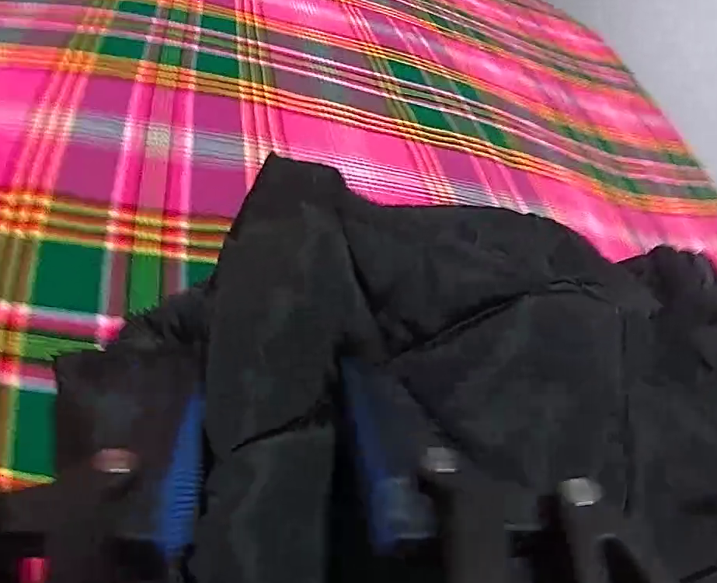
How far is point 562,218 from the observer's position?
1.383 feet

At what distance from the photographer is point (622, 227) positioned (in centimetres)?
48.7

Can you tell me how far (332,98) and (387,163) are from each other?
78 millimetres

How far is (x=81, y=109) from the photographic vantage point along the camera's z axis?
0.241 metres

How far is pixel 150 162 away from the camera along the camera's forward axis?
0.245 meters

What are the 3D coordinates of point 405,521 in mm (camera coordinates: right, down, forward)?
(9, 38, 72)

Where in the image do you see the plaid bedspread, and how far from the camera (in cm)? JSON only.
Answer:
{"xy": [48, 99], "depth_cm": 23.2}

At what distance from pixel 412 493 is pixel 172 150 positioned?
0.805 ft

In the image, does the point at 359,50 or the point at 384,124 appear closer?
the point at 384,124

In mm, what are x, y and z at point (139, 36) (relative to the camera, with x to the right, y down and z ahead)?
(-166, -199, 305)

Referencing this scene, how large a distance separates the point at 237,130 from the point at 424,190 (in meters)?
0.141

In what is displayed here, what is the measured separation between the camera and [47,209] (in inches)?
7.85

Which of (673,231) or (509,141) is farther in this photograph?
(673,231)

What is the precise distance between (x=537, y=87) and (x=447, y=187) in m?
0.383

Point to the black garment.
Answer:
[514, 333]

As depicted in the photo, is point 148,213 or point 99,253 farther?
point 148,213

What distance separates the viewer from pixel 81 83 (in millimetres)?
252

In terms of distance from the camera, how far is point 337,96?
368mm

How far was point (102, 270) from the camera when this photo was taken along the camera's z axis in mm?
200
